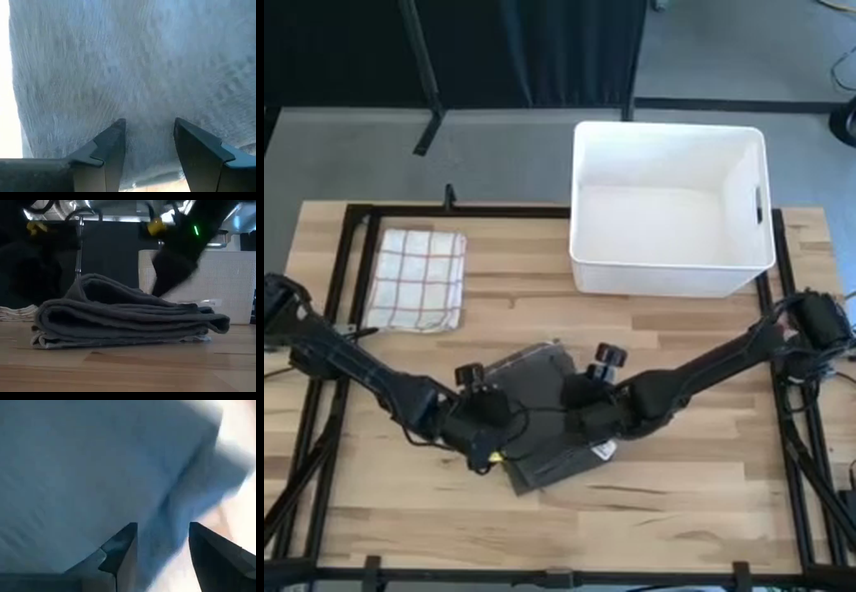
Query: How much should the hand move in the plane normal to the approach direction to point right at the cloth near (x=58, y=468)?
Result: left 71 mm, up 27 mm
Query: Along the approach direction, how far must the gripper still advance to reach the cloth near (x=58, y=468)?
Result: 42 mm
